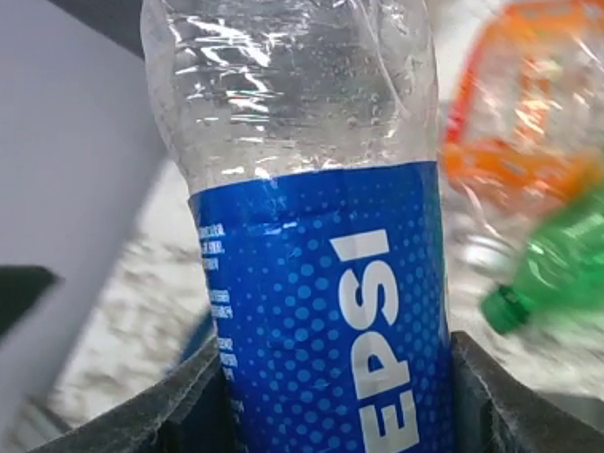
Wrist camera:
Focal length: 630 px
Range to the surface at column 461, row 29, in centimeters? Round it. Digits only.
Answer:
56
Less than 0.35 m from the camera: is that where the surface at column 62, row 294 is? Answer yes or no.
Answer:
No.
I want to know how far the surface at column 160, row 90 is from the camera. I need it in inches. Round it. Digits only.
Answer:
4
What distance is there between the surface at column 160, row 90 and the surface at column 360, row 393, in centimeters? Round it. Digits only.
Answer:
6
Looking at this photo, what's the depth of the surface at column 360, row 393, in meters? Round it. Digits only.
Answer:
0.10
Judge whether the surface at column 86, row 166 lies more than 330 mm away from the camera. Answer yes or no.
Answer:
Yes.
